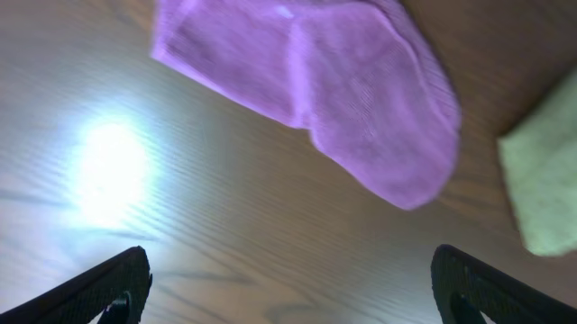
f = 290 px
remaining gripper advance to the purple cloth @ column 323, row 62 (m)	0.20
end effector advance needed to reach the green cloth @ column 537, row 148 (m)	0.18
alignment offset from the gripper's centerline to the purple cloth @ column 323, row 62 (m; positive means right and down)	(0.03, -0.04)
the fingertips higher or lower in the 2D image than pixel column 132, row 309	higher
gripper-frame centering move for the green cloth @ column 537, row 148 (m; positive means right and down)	(0.23, 0.03)
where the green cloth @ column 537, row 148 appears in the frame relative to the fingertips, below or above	above
